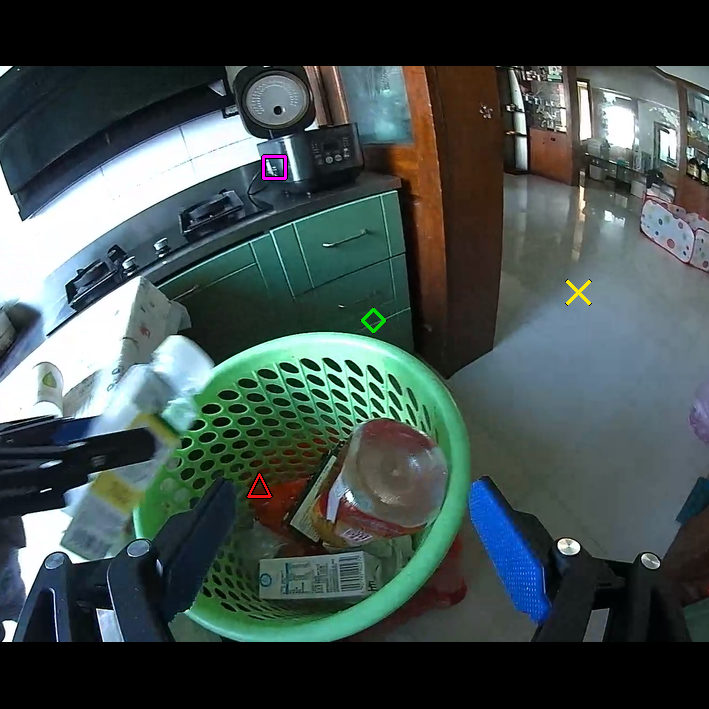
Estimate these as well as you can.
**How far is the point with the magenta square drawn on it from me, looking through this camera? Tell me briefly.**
Maybe 83.4 cm.

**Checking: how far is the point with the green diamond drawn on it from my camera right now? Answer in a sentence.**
The camera is 109.4 cm from the point with the green diamond drawn on it.

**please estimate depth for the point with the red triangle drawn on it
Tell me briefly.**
About 36.7 cm from the camera.

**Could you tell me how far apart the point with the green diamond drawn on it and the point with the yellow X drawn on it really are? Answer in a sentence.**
I get 135.1 cm.

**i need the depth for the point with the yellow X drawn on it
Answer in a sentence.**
The depth is 157.5 cm.

